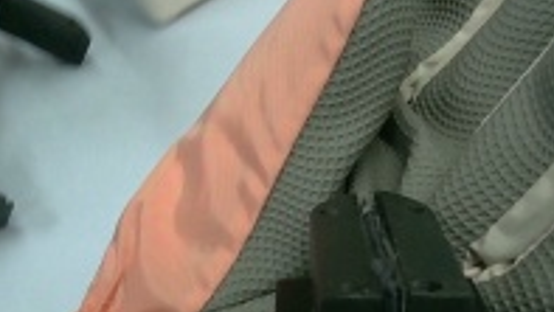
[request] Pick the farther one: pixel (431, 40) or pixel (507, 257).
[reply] Pixel (431, 40).
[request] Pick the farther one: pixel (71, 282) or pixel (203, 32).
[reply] Pixel (203, 32).
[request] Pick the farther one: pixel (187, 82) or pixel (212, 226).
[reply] Pixel (187, 82).
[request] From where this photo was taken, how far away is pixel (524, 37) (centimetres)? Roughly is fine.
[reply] 10 centimetres.
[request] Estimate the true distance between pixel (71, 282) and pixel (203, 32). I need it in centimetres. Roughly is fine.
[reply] 13 centimetres.
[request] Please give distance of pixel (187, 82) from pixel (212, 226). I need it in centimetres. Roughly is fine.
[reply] 15 centimetres.
